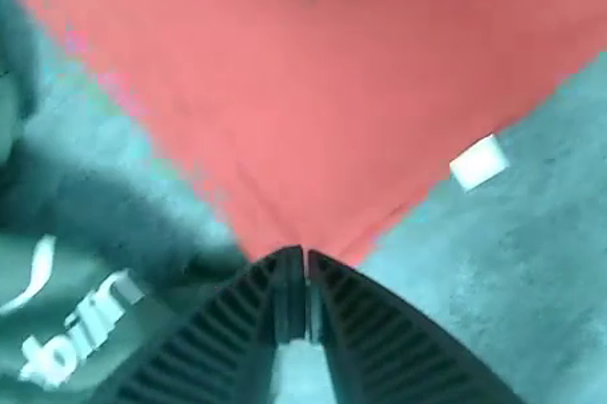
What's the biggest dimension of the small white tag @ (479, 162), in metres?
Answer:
approx. 0.020 m
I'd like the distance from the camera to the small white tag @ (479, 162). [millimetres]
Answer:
approx. 216 mm
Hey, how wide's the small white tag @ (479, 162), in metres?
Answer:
approx. 0.013 m
